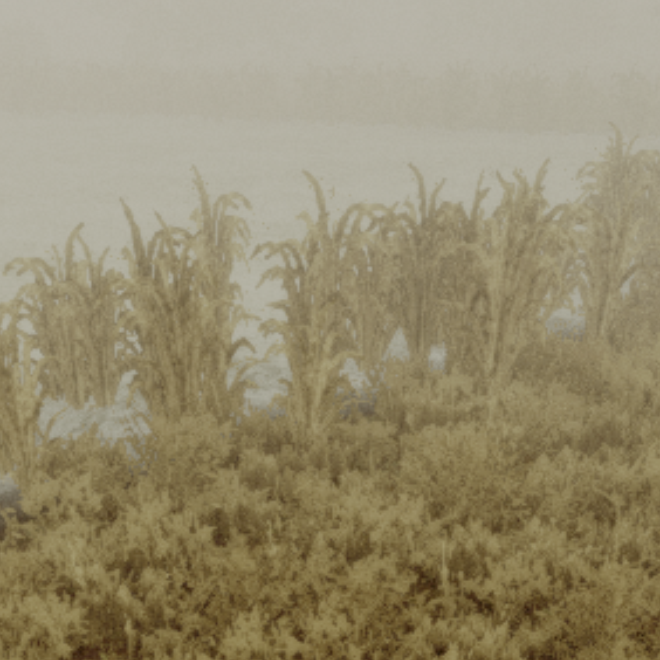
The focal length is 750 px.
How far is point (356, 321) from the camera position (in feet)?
24.6

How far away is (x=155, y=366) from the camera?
5497mm

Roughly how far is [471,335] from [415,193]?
11701 mm

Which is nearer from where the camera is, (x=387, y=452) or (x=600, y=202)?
(x=387, y=452)

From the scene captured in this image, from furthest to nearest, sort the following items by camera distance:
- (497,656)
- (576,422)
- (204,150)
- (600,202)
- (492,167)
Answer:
(204,150)
(492,167)
(600,202)
(576,422)
(497,656)

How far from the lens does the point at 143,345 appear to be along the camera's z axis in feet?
19.2

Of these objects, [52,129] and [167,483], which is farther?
[52,129]

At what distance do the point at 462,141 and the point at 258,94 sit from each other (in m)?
7.70

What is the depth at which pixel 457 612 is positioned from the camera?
14.3 feet

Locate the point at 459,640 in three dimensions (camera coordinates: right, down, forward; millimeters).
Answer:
(672, 1652, 3894)

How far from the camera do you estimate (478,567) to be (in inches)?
181

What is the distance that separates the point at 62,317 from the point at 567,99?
21961mm

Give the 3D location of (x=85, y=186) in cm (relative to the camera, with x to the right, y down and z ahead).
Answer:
(-608, -346, 1831)

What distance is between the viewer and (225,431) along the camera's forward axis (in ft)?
17.6

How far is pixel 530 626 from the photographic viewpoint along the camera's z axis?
4.05 m

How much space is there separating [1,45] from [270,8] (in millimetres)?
15485

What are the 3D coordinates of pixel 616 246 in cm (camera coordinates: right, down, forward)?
(286, -79, 805)

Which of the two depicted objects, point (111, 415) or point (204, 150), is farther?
point (204, 150)

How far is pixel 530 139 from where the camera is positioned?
25084 mm

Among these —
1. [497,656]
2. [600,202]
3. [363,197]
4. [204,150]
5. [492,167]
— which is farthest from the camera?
[204,150]

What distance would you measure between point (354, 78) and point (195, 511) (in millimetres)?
25593

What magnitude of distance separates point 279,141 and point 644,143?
11137mm
